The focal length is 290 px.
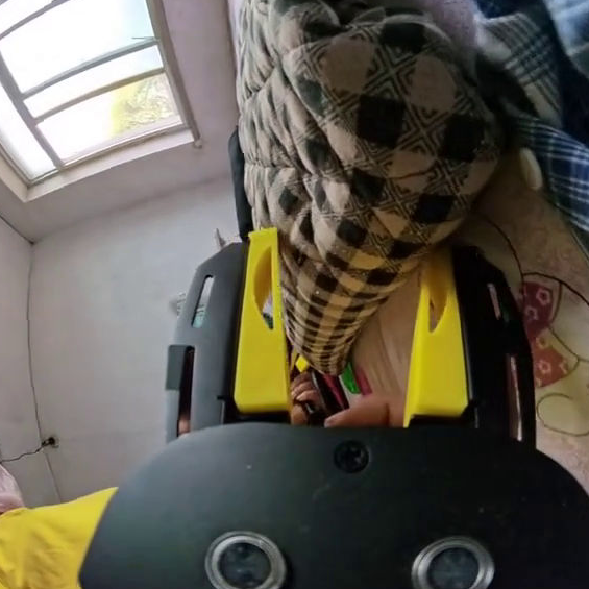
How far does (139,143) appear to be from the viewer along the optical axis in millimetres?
2165

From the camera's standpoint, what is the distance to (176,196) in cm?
262.8

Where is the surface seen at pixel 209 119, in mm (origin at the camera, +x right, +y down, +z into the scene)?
(-731, -1340, 2024)

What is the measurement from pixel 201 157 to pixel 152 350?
1660mm

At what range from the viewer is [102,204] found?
2.460 m

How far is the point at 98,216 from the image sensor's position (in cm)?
257.9

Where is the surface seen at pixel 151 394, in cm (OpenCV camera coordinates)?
(-109.4, 79.2, 211.3)

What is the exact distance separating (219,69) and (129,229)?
165.1 cm

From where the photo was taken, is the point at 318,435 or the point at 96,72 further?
the point at 96,72

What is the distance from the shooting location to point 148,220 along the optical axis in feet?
8.384

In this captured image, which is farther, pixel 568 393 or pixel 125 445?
pixel 125 445

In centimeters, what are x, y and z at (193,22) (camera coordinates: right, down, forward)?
(-72.9, -162.5, 127.4)

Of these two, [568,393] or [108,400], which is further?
[108,400]

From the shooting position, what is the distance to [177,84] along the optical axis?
1.660 metres

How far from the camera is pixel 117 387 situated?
213.2cm

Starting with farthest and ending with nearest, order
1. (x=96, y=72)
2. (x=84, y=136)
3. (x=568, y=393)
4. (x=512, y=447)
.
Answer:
(x=84, y=136)
(x=96, y=72)
(x=568, y=393)
(x=512, y=447)

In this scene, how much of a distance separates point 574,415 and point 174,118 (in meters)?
2.813

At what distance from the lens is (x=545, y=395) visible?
11.2cm

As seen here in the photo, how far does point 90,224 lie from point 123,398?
1.690 m

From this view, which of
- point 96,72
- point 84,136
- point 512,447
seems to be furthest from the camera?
point 84,136

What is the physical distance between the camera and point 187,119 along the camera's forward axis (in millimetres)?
1949

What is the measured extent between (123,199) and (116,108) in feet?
2.841

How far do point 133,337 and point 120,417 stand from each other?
2.149ft
